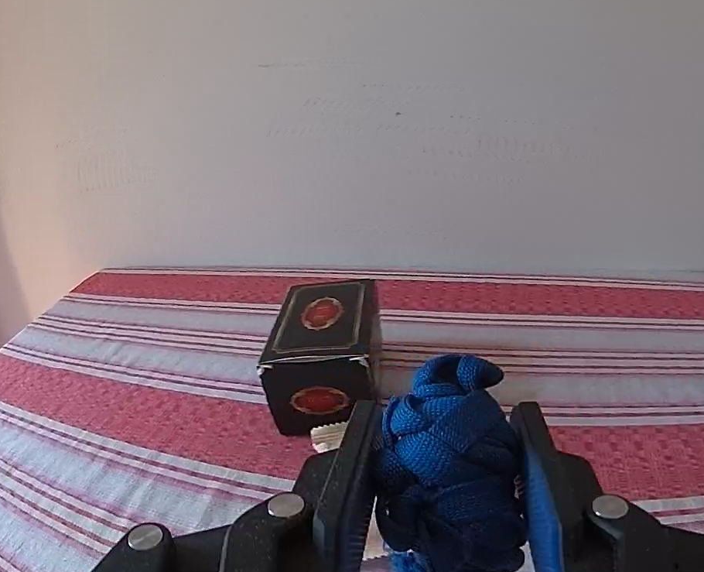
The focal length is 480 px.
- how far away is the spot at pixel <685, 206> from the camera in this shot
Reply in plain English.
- Looking through the camera, the spot at pixel <685, 206> is about 33.8 cm away.
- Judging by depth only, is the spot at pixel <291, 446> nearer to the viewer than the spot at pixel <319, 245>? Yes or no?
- yes
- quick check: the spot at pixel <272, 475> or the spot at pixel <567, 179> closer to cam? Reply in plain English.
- Between the spot at pixel <567, 179> and the spot at pixel <272, 475>, the nearer to the camera turns out to be the spot at pixel <272, 475>.
